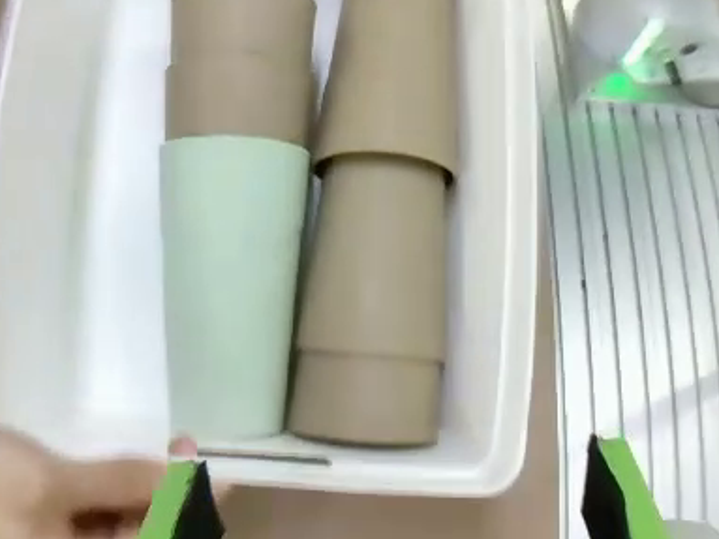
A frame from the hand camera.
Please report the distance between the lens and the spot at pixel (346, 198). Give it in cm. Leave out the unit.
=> 34.5
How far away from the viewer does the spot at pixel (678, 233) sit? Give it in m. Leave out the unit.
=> 0.708
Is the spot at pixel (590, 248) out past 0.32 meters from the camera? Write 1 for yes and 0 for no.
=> 1
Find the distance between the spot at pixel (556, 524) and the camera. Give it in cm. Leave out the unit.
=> 46.4
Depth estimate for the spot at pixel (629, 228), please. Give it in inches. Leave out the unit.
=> 27.9
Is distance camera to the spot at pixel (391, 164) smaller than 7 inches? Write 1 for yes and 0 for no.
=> 0
